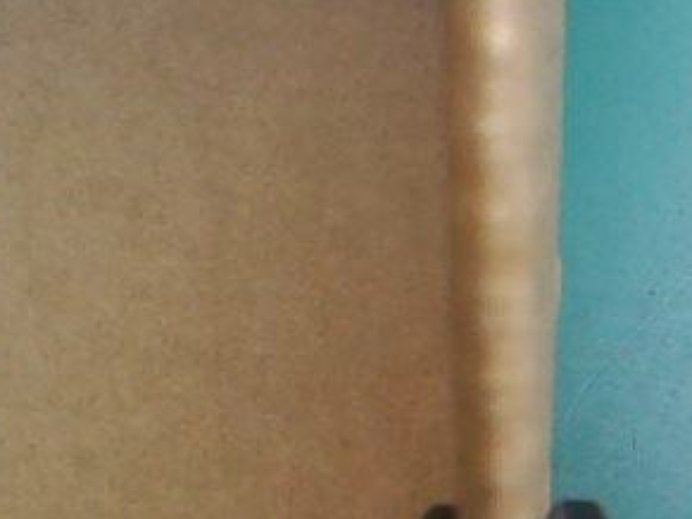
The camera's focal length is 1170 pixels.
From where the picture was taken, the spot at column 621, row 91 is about 0.45m away.
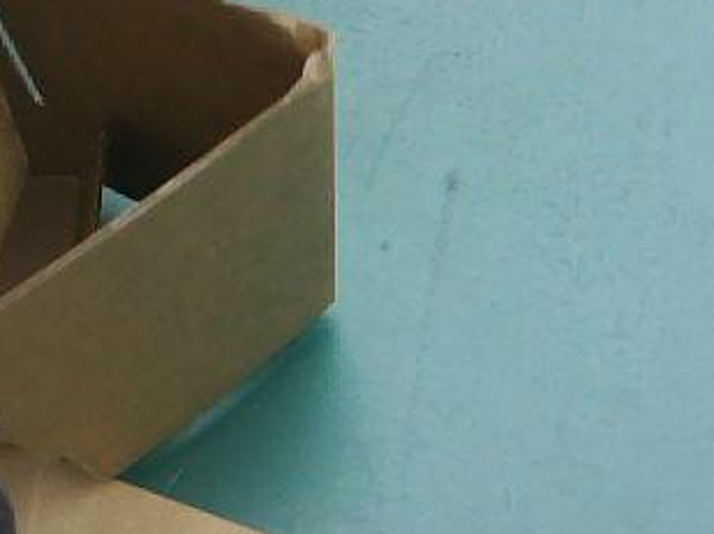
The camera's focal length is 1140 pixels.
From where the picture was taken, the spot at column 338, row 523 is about 0.39m away.
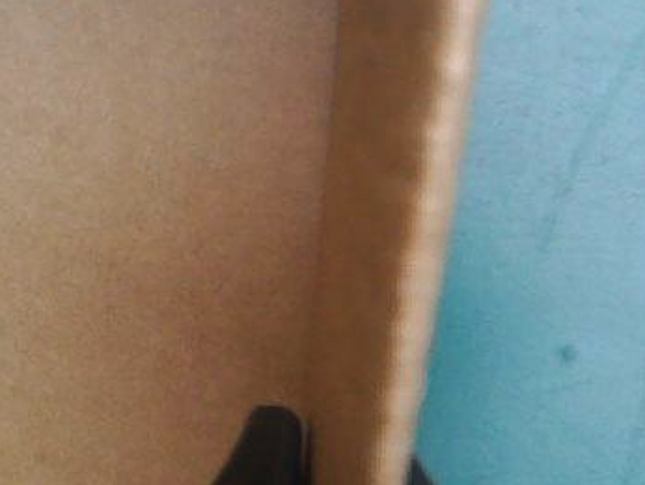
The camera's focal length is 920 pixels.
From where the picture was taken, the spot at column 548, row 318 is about 0.22m away.
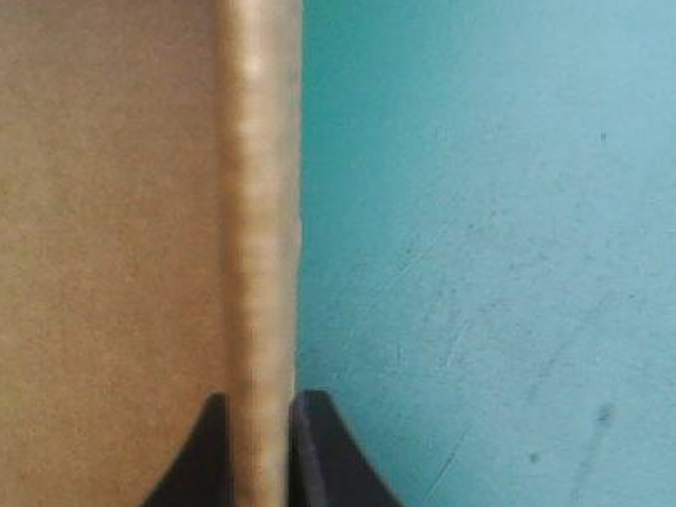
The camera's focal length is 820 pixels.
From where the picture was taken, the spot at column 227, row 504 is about 0.09m away.
